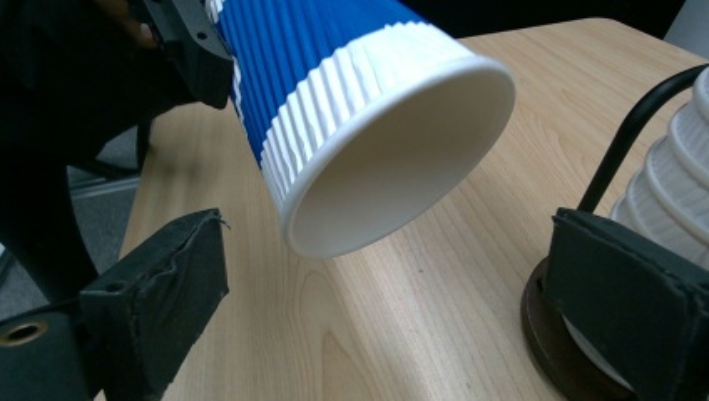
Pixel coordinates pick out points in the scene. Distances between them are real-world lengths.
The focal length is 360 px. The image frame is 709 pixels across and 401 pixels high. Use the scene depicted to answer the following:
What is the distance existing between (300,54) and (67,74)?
7.94 inches

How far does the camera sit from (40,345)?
47mm

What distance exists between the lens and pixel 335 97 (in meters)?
0.086

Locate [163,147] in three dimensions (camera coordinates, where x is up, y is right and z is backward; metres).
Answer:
(0.049, -0.179, -0.340)

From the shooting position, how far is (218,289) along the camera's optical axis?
8.5 centimetres

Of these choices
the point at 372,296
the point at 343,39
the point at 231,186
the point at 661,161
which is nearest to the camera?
the point at 343,39

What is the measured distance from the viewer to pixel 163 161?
1.063 ft

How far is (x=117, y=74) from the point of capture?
0.216 metres

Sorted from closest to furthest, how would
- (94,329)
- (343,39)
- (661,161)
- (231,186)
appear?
(94,329) < (343,39) < (661,161) < (231,186)

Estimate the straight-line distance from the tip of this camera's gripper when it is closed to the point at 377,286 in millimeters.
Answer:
118

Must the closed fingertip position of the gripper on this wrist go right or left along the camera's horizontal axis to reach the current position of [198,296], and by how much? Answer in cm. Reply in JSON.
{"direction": "left", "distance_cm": 4.1}

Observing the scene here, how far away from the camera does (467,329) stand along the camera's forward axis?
0.650ft

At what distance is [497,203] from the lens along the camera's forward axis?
0.265m

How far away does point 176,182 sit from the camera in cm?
30.1

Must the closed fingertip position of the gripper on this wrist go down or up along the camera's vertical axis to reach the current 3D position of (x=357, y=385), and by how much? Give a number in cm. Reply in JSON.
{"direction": "down", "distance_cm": 8.6}

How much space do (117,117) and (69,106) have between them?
1.06 inches

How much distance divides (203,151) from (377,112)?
29.0 cm

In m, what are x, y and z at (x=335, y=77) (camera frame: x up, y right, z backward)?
(0.030, -0.004, -0.088)

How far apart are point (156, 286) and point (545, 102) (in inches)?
15.32

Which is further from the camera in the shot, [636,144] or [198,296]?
[636,144]

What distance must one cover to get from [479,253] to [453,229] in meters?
0.024

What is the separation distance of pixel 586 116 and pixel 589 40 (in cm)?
19.3

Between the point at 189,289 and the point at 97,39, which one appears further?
the point at 97,39

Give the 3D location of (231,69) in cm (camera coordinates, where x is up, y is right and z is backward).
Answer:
(4.0, -3.8, -11.1)

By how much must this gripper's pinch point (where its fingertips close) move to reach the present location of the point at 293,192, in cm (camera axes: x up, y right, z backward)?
(0.8, -2.4, 2.1)

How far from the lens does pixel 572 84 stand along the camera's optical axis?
1.247 feet

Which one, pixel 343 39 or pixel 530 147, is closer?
pixel 343 39
